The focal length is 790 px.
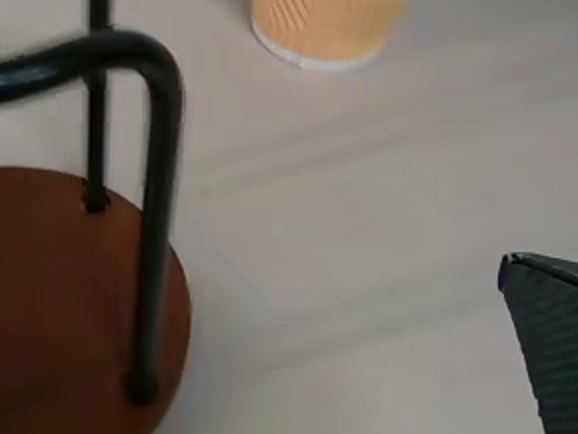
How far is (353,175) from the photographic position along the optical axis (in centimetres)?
27.9

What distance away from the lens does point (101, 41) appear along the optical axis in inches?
4.28

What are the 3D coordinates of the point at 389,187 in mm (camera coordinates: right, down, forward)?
(33, -10, 278)

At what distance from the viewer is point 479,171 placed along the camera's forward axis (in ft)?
0.953

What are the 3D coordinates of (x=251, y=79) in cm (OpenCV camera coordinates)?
(-1.5, -5.3, 30.3)

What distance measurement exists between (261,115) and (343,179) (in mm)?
40

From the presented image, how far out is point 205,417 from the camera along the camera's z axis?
21.0 cm

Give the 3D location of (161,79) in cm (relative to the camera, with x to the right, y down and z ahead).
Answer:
(-2.0, -2.1, 12.1)

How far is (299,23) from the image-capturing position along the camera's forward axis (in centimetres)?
29.6

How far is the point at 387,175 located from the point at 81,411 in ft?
0.452

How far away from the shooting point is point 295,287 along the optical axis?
24.3 cm

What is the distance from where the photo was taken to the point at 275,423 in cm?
21.3

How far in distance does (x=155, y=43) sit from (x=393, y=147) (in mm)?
183

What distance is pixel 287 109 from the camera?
0.296 meters

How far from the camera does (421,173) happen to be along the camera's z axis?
28.5 centimetres
